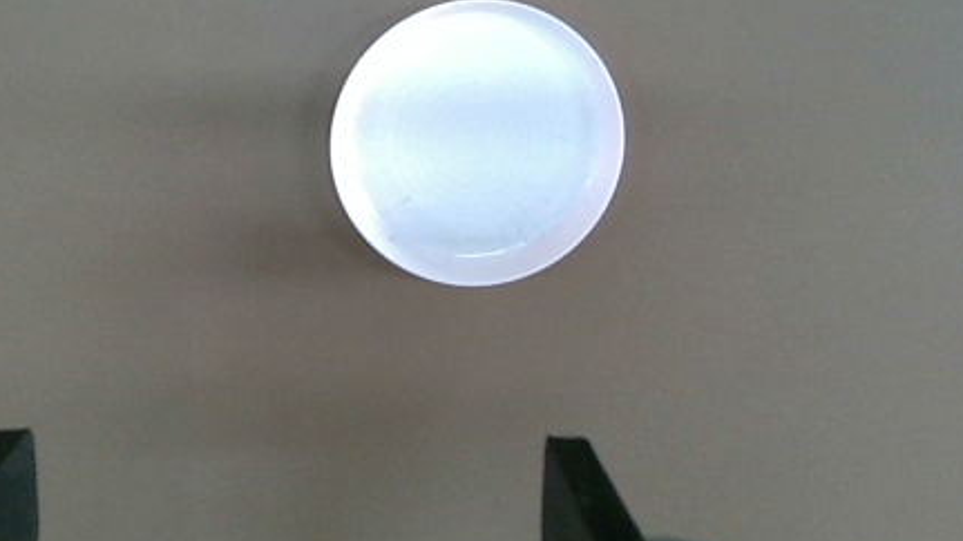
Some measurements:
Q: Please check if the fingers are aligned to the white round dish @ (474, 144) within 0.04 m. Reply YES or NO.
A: NO
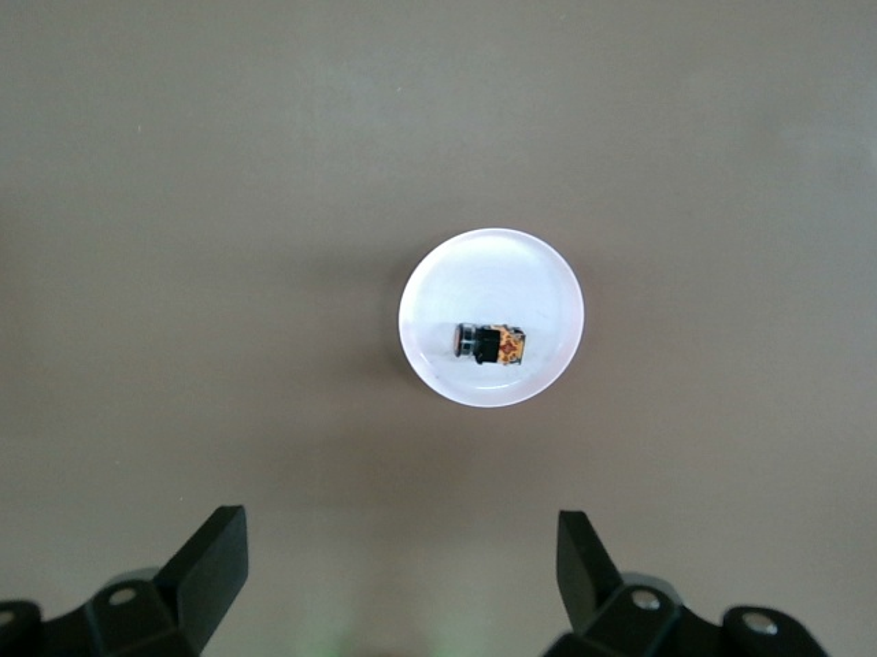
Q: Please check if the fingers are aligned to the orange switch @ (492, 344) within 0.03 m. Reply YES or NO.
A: NO
